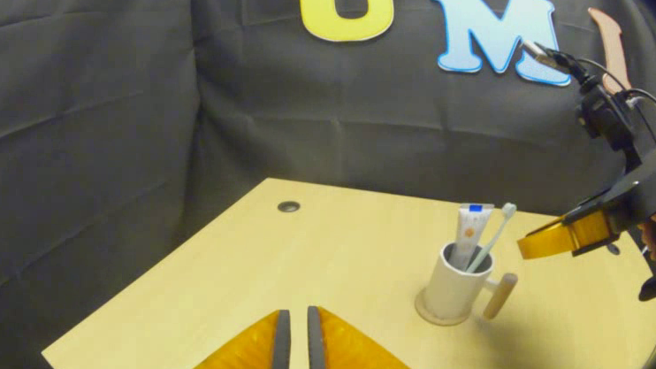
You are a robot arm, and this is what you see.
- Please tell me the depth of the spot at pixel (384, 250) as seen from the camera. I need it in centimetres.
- 52.7 centimetres from the camera.
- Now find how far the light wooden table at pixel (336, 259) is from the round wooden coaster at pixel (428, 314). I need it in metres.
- About 0.206 metres apart.
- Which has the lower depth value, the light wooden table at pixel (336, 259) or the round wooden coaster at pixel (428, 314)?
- Closer: the round wooden coaster
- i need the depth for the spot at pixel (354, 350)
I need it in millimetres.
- About 97 millimetres from the camera.
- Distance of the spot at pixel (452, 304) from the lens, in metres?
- The spot at pixel (452, 304) sits about 0.341 metres away.
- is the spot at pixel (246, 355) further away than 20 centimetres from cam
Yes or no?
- no
